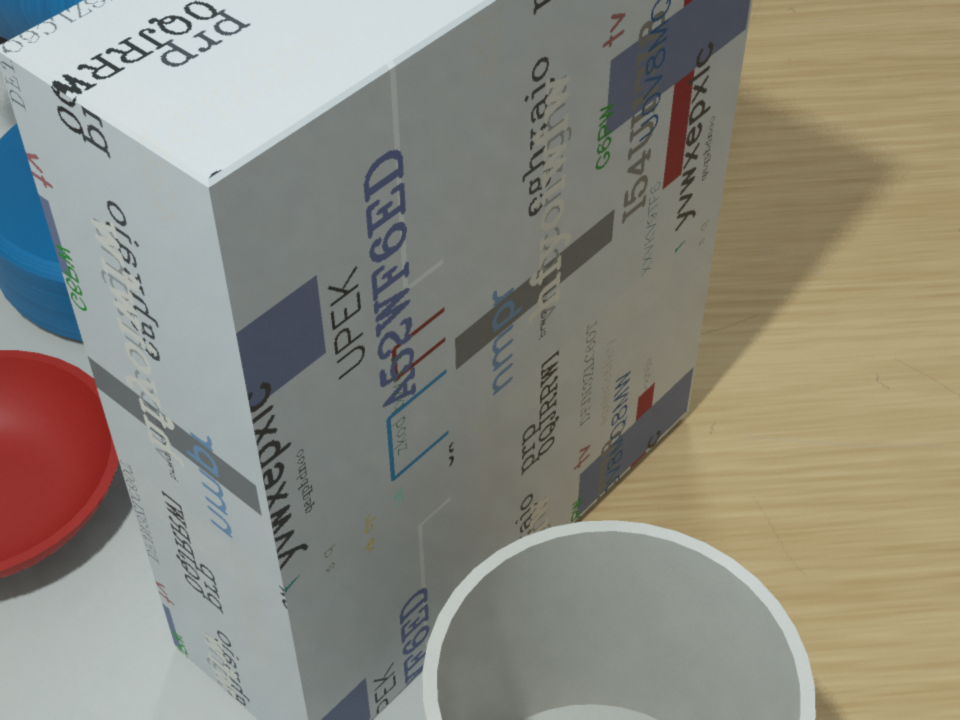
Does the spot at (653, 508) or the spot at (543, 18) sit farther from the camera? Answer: I'd go with the spot at (653, 508).
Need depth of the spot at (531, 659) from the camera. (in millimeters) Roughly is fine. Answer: It's roughly 362 mm from the lens.
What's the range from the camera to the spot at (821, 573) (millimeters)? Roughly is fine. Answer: About 422 mm from the camera.
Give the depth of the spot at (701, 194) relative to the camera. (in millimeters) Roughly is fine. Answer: Estimated at 382 mm.
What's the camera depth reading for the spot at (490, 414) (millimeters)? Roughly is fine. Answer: It's about 350 mm away.
